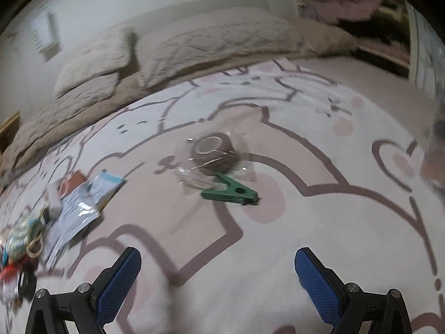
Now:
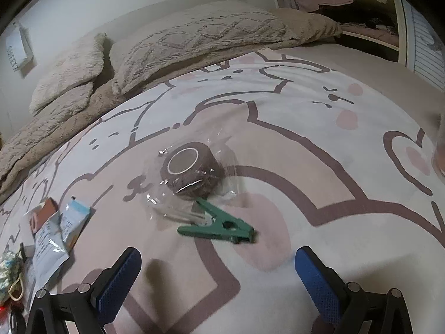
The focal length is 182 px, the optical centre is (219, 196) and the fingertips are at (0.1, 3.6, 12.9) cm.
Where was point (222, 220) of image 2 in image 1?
[235, 187]
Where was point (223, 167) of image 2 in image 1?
[239, 152]
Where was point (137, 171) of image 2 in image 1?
[167, 152]
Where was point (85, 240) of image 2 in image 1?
[116, 203]
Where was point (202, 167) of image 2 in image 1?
[224, 150]
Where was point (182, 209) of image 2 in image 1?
[205, 180]
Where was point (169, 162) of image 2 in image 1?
[197, 145]
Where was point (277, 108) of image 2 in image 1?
[285, 114]
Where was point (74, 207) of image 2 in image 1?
[105, 177]
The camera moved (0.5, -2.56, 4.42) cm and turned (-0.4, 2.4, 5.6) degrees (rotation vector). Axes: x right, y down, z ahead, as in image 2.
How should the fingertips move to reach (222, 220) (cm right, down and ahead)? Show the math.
Match in image 1: (235, 187)
Lens distortion: small
Without the rotation = (235, 187) rotated by (0.4, -2.4, -5.6) degrees = (226, 185)
Parallax in y = 185 - 220 = -35 px
Pixels from centre = 185 - 196 = -11 px
Depth = (focal length * move down - pixels from centre * move ahead) / parallax = (182 * (-2.56) - (-11) * 4.42) / (-35) = (-465.92 - (-48.62)) / (-35) = -417.3 / (-35) = 11.9 cm
Right of the camera = (x - centre x) * depth / focal length = (222 - 219) * 11.9 / 182 = 0.2 cm
Down from the camera = (y - centre y) * depth / focal length = (220 - 196) * 11.9 / 182 = 1.6 cm
From the fingertips = (right, down, depth) - fingertips = (0.2, 1.6, 11.9) - (0.1, 3.6, 12.9) = (0.1, -2.0, -1.0) cm
Between the fingers? no
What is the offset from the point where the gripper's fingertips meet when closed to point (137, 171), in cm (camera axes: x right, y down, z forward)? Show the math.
Match in image 1: (167, 152)
Lens distortion: too large to triangulate
Estimated depth: about 18.9 cm
Right of the camera: about -9.2 cm
Down from the camera: about -2.8 cm
From the fingertips = (right, down, depth) - fingertips = (-9.2, -2.8, 18.9) - (0.1, 3.6, 12.9) = (-9.3, -6.4, 6.0) cm
Between the fingers? no
